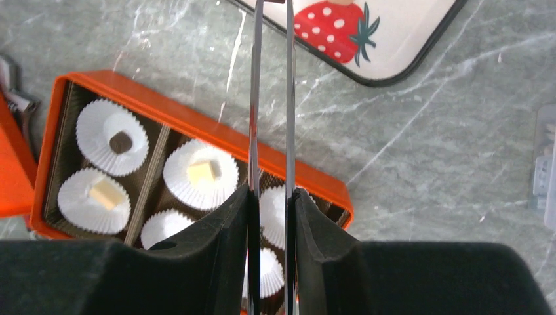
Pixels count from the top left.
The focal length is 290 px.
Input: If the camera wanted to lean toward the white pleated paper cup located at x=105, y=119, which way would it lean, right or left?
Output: left
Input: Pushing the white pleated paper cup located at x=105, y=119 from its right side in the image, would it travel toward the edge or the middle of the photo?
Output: the edge
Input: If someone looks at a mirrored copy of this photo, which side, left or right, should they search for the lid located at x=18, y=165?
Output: right
